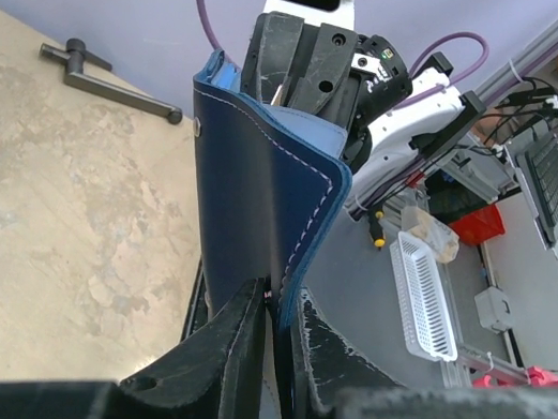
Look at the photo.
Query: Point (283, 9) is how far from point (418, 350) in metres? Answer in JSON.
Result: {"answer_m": 0.722}
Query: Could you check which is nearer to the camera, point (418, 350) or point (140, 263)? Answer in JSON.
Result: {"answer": "point (140, 263)"}
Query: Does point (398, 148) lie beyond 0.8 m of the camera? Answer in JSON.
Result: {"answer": false}
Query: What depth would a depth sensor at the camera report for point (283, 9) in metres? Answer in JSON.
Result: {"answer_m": 0.279}
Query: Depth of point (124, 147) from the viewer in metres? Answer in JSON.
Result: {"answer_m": 0.733}
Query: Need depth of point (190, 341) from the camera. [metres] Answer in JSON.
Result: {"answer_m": 0.093}
